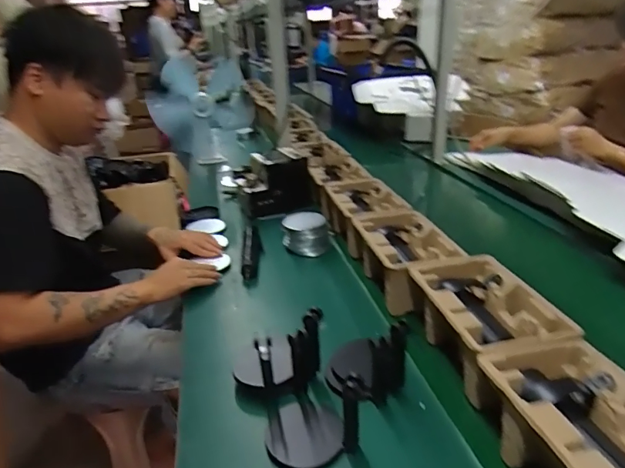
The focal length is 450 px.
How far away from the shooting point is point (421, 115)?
1.707 meters

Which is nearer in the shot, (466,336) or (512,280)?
(466,336)

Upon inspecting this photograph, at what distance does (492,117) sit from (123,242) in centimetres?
216.1

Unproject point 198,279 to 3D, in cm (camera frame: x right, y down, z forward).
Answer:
(-22.4, 8.9, 88.0)

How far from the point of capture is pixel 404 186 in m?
1.948

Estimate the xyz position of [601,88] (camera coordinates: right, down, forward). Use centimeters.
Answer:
(91.3, -45.9, 143.8)

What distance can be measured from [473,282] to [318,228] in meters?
0.373

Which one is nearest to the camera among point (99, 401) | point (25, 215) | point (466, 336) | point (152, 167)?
point (466, 336)

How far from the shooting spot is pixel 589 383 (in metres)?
0.510

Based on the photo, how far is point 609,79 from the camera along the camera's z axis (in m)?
1.390

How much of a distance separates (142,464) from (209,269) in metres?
0.568

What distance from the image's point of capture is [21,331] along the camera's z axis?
696 millimetres

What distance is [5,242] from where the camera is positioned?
856mm

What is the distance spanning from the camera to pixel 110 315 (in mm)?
802

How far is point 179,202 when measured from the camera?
4.389ft

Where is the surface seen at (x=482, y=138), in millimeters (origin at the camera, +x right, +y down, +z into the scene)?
(577, -326, 1542)

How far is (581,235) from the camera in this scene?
99.5 centimetres

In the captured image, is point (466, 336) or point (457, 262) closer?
point (466, 336)

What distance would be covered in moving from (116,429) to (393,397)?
746mm

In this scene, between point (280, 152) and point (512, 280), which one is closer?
point (512, 280)

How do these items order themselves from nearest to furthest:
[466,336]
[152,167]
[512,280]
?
[466,336] → [512,280] → [152,167]

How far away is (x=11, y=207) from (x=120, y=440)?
601 millimetres

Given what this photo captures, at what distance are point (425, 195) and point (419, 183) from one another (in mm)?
72
